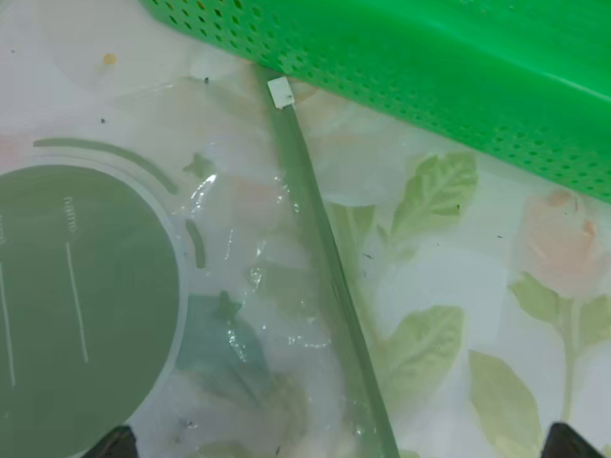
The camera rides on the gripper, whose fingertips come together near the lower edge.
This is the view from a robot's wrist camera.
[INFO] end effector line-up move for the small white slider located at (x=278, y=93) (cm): 3.3 left, 4.1 up
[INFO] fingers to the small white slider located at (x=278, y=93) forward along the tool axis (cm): 15.1
